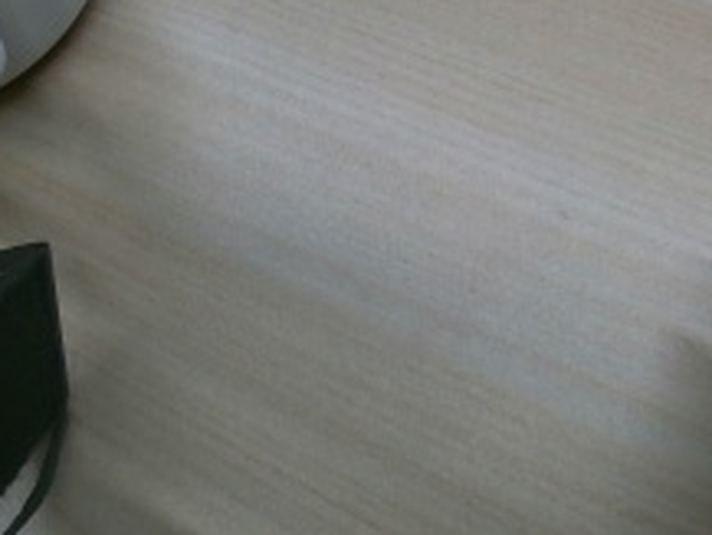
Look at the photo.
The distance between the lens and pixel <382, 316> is 4.1 inches.
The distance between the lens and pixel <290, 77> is 4.8 inches.
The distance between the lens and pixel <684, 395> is 4.0 inches.
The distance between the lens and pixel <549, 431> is 3.9 inches.
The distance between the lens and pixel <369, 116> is 4.7 inches.
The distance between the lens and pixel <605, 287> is 4.2 inches.
